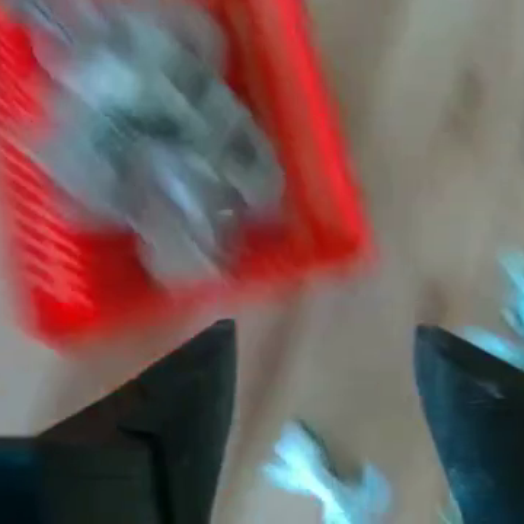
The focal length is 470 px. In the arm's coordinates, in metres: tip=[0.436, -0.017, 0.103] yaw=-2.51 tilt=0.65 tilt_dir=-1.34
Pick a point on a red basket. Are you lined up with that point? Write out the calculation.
Red basket: at (85, 284)
Spot straight below the gripper: (248, 364)
Error right in the image: about -0.067 m
Error up in the image: about 0.029 m
Image right, in the arm's axes = (cos(yaw), sin(yaw)) = (cos(-2.51), sin(-2.51)) = (-0.807, -0.590)
Image up, in the arm's axes = (-sin(yaw), cos(yaw)) = (0.590, -0.807)
Move = error right * image right + error up * image up = -0.067 * (-0.807, -0.590) + 0.029 * (0.590, -0.807) = (0.071, 0.016) m
New position = tip + move = (0.436, -0.017) + (0.071, 0.016) = (0.507, -0.001) m
Distance to move = sqrt(0.071^2 + 0.016^2) = 0.073 m
Lined up (within 0.02 m)? 0.073 >= 0.02, so no
